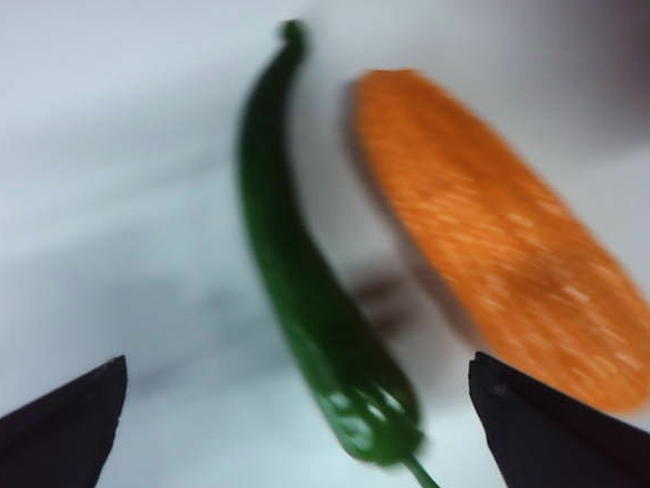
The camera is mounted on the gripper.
Input: Which of the corn near (495, 256) or the cucumber near (314, 291) does not have the other one to its right, from the camera's view?
Output: the corn
Input: Trimming a strip off just one side edge, which side, left or right, would you crop to cut out the cucumber near (314, 291) but keep the corn near (495, 256)?
Output: left
